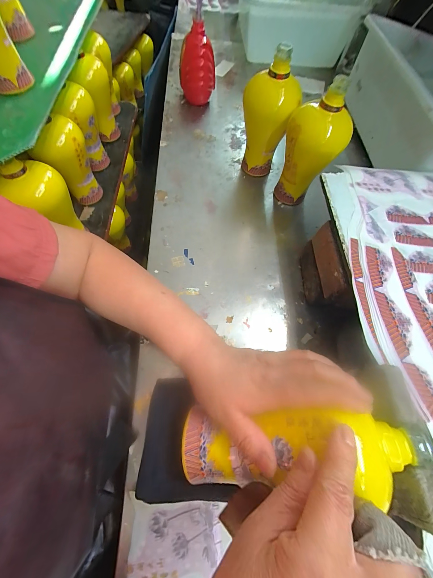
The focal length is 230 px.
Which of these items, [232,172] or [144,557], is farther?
[232,172]

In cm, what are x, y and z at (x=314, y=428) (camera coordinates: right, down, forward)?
(7.6, 10.8, 17.5)

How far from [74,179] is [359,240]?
22.16 inches

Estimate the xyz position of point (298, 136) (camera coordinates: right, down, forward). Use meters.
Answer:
(0.134, -0.249, 0.370)

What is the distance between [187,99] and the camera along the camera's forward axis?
1.994ft

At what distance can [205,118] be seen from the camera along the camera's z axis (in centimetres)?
60.7

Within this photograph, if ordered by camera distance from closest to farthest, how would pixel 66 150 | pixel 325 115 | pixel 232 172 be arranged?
1. pixel 325 115
2. pixel 66 150
3. pixel 232 172

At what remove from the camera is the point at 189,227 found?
0.450 meters

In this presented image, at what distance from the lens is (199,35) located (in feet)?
1.601

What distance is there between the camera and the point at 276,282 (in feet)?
1.374

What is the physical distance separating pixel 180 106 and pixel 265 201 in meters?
0.376

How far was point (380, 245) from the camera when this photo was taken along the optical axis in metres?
0.312

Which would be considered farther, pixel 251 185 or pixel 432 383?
pixel 251 185

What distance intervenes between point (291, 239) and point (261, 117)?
0.240m

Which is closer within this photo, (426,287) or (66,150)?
(426,287)

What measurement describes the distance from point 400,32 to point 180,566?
3.539 feet

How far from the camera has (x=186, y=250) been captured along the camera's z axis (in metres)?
0.434

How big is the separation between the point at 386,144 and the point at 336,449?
65.5 centimetres

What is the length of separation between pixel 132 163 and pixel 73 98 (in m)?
0.281

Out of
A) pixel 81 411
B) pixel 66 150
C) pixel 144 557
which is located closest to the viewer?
pixel 81 411

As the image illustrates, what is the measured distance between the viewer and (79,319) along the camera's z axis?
0.860 feet

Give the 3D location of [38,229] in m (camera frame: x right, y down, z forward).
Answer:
(-0.177, -0.059, 0.225)

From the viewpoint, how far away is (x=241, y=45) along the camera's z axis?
72.1 cm
